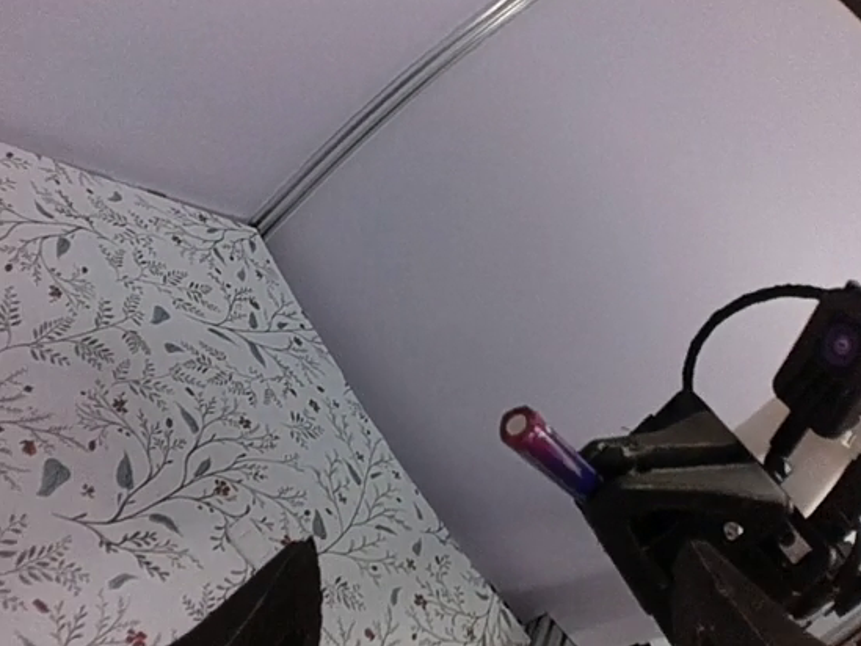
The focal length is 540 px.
Input: How should the TCP move, along its own three axes, to reach the slim purple cylindrical battery?
Output: 0.6 cm to the right, 0.9 cm up, 3.2 cm forward
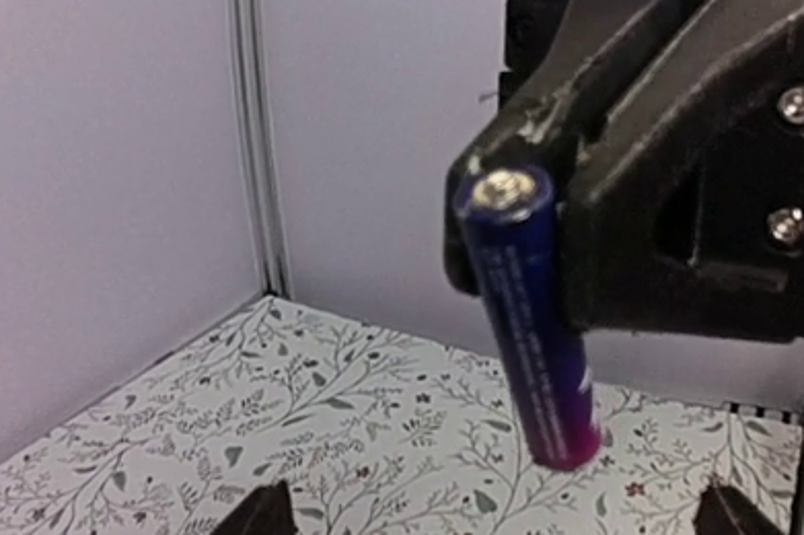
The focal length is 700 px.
Input: How should the TCP move, along its own three axes, to reach the protruding battery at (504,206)?
Output: 0.1 cm to the right, 5.2 cm up, 0.1 cm forward
